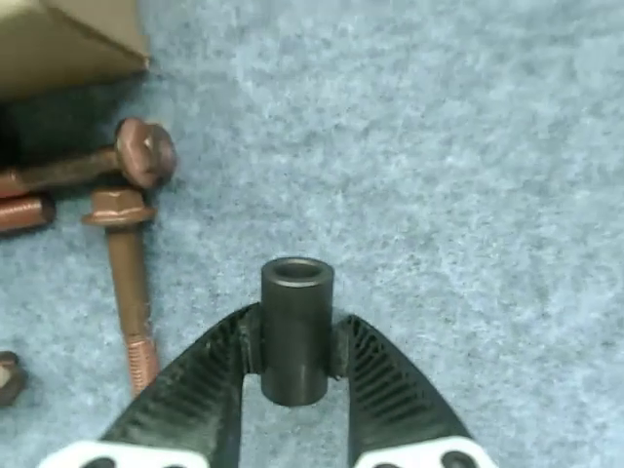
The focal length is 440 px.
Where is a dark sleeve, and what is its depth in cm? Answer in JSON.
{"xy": [297, 293], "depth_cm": 10.6}
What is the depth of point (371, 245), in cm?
13.8
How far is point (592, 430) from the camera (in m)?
0.144
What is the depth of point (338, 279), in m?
0.141
